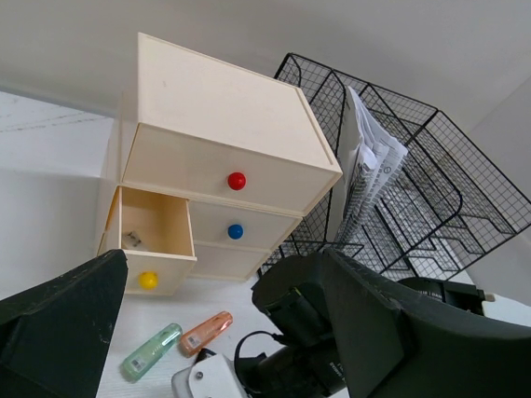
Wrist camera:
If you slide a sheet of paper down over the printed photo from its top edge, which of the yellow knob at pixel x=149, y=279 or the red knob at pixel x=236, y=181 gets hidden first?
a. the yellow knob b. the red knob
-> b.
After a vertical flip (top swapped with bottom), which half of the image would the yellow knob at pixel x=149, y=279 be in, right or left?
a. right b. left
-> b.
Sorting the yellow knob at pixel x=149, y=279 and the red knob at pixel x=236, y=181 by pixel x in descending order, which comes first, the yellow knob at pixel x=149, y=279 or the red knob at pixel x=236, y=181?
a. the red knob b. the yellow knob
-> a.
